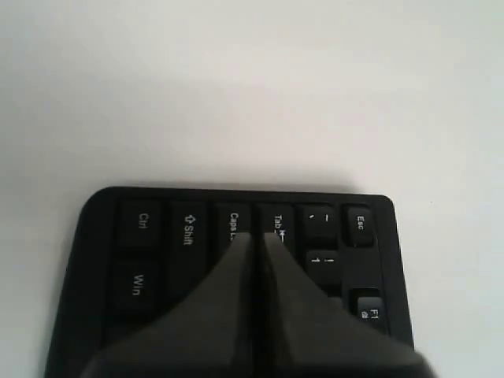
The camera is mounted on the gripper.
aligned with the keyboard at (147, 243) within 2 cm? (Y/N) N
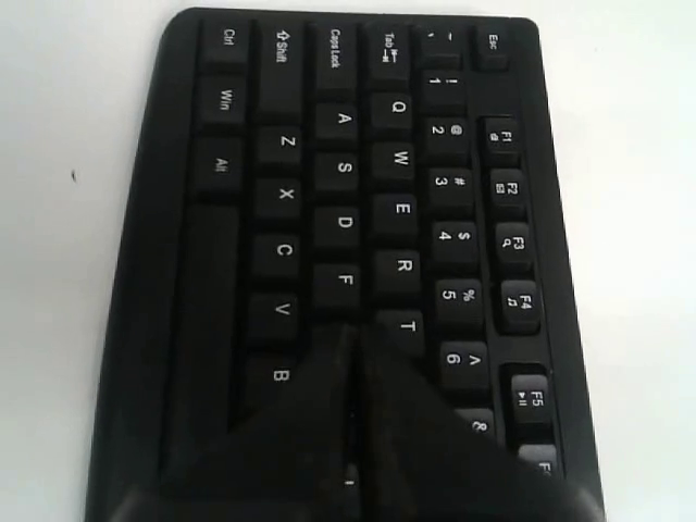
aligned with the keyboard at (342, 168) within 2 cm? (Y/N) N
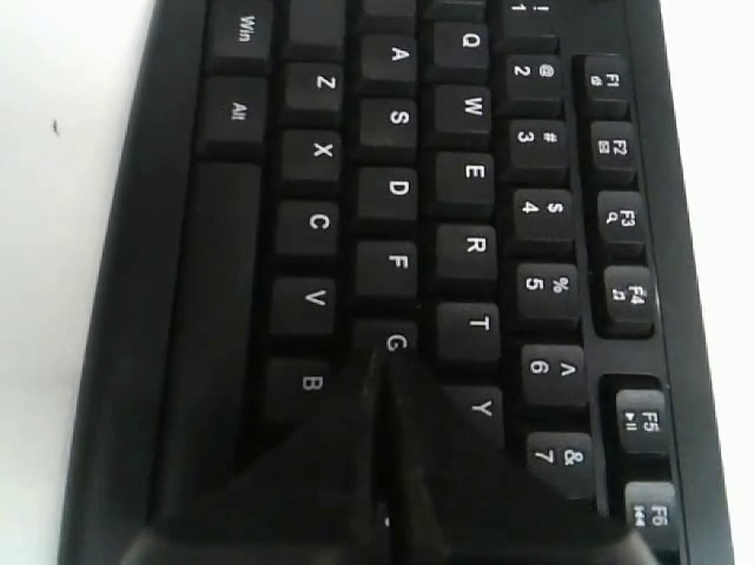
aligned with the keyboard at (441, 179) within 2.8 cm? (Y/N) N
